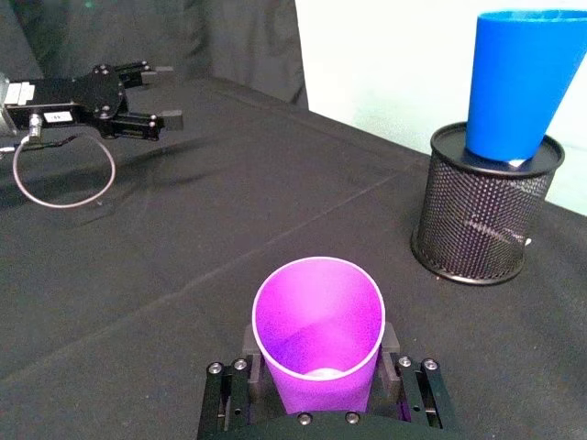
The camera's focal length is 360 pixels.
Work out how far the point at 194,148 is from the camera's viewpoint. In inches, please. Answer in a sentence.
That's 20.2 inches.

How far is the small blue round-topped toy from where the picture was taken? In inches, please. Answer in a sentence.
I can't answer that: there isn't a small blue round-topped toy in the photo.

